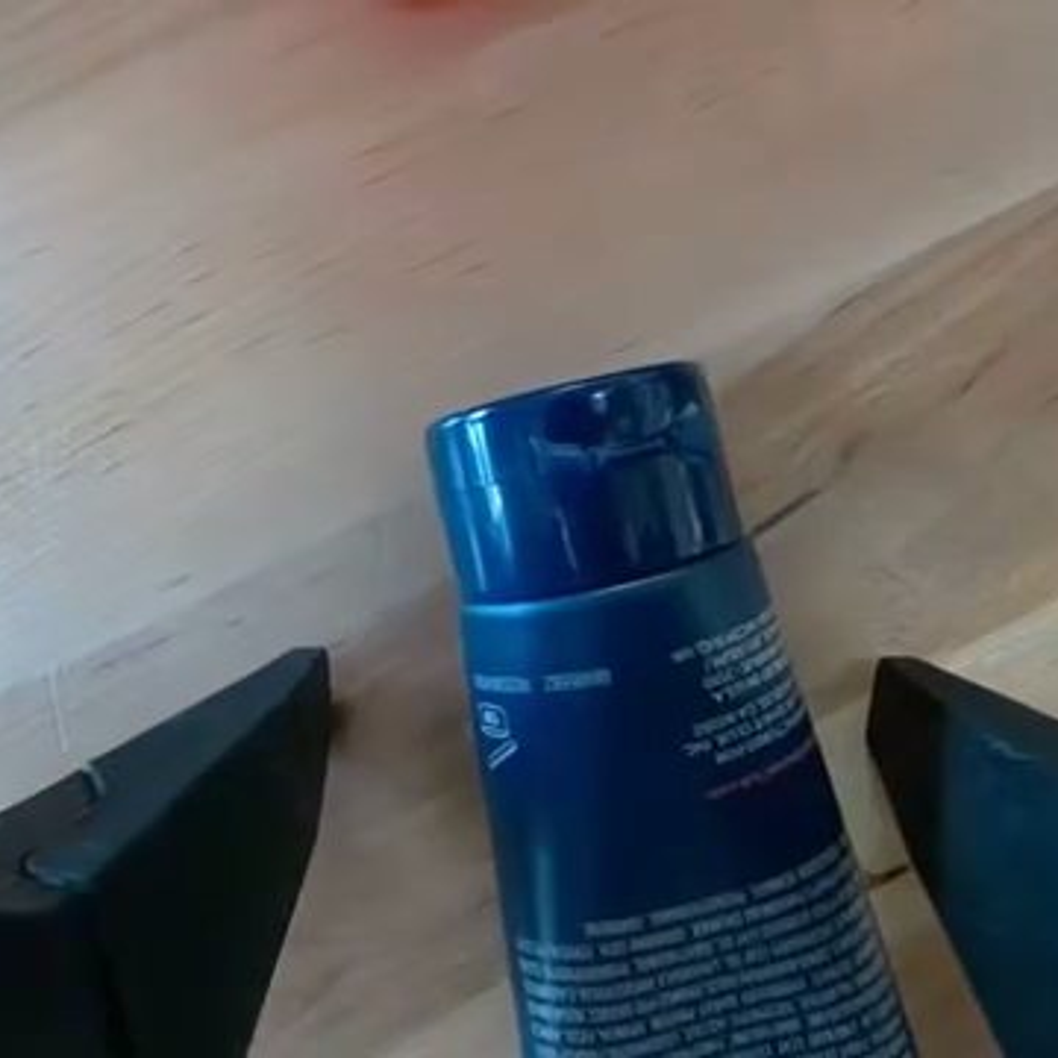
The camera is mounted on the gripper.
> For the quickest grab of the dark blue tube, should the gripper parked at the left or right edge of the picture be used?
Right.
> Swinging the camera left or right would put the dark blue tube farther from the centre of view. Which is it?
Left.
